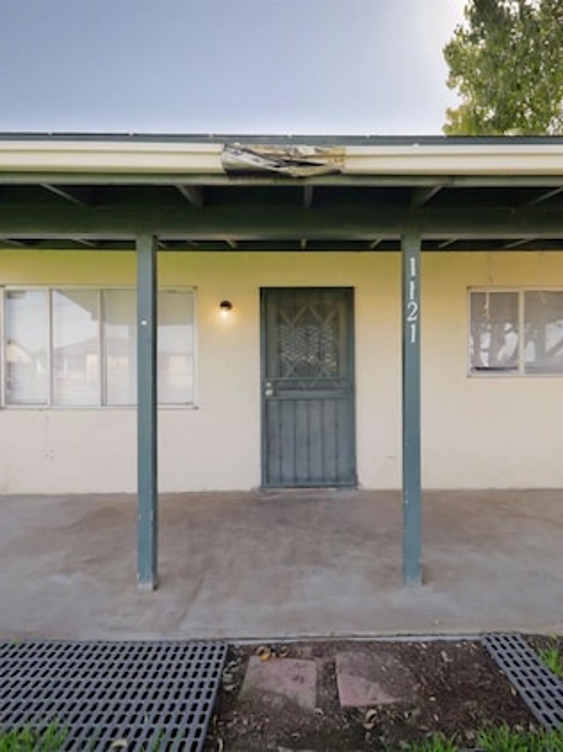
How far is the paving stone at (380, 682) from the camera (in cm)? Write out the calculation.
Edges: (335, 678), (412, 679)
Real size ≈ 34.0 cm
Size in the image = √((412 - 335)² + (679 - 678)²) = 77 px
Focal length ≈ 470 px
Distance from the camera = focal length × real size / size in the image = 470 × 34.0 / 77 = 207.5 cm
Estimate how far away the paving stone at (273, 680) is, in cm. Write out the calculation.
Edges: (244, 674), (316, 686)
Real size ≈ 32.9 cm
Size in the image = √((316 - 244)² + (686 - 674)²) = 73 px
Distance from the camera = focal length × real size / size in the image = 470 × 32.9 / 73 = 211.8 cm
